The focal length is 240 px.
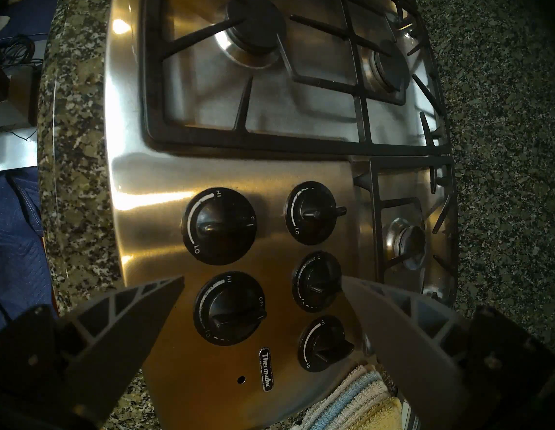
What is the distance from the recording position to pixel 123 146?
0.553ft

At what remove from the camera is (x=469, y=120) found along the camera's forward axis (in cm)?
40.5

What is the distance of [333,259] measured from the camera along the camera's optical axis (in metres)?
0.269

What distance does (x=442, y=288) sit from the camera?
1.327ft

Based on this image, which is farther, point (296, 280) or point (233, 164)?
point (296, 280)

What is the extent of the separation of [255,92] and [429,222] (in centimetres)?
34.1

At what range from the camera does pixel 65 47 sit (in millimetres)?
145

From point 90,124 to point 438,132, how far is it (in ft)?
1.641

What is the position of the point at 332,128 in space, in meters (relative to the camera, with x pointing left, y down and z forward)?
(-0.070, -0.109, 0.298)

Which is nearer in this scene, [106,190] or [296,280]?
[106,190]

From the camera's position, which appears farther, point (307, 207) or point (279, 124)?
point (279, 124)

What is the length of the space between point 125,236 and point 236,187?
101 mm

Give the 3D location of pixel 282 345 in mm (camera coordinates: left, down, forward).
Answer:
(-6, 136, 239)

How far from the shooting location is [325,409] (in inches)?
10.07

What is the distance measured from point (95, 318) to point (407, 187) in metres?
0.387

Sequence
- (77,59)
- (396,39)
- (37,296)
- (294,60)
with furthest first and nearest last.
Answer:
(37,296) → (396,39) → (294,60) → (77,59)

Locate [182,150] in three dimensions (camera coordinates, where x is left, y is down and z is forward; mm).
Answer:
(76, -53, 183)

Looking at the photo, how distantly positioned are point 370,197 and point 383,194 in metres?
0.033

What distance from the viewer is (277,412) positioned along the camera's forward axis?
23.9cm

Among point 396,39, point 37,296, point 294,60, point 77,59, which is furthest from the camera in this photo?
point 37,296

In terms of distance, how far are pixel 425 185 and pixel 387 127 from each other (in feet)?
0.380

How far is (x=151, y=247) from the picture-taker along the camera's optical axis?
17.8 cm

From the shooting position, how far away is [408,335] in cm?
6.9
